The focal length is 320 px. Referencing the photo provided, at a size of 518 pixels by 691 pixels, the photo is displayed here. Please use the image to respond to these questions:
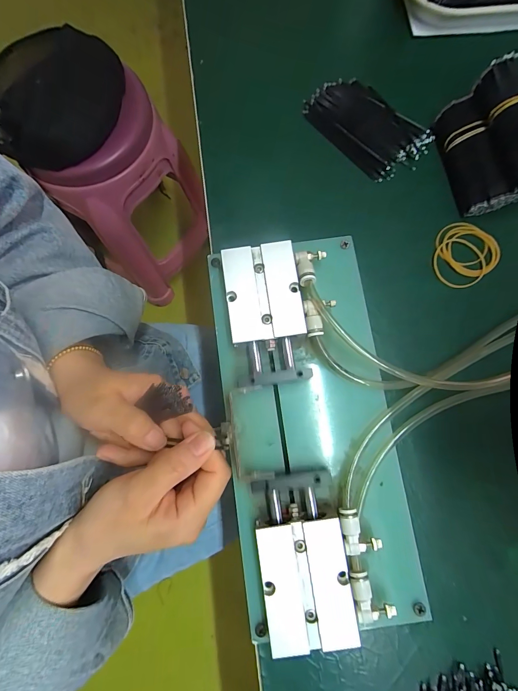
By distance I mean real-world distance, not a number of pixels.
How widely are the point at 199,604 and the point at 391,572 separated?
0.926m

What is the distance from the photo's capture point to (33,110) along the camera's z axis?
0.554 meters

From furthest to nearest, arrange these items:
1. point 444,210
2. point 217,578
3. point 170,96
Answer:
1. point 170,96
2. point 217,578
3. point 444,210

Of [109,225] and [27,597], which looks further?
[109,225]

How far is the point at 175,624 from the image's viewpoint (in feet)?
2.909

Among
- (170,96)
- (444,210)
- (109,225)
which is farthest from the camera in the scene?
(170,96)

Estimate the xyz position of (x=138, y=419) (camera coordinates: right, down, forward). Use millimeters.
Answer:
(-80, 49, 209)

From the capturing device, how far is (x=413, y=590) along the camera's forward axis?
0.212 meters

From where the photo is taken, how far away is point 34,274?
11.09 inches

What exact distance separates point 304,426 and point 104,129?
2.236 feet

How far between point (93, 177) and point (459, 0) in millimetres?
597

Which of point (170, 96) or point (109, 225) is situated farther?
point (170, 96)

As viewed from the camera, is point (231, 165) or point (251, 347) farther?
point (231, 165)

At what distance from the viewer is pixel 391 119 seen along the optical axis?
296 millimetres

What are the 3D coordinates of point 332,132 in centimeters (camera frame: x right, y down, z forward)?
(6.9, -20.0, 29.7)

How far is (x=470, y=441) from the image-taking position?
9.90 inches

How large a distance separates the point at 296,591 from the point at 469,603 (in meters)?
0.131

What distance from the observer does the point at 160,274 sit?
0.932m

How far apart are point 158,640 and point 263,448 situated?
104.5 centimetres

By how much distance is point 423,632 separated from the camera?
220mm

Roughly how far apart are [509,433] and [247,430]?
21.1 centimetres

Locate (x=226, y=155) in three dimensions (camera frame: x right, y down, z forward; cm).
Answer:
(-7.4, -43.4, 72.3)

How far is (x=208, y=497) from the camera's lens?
20.3 centimetres
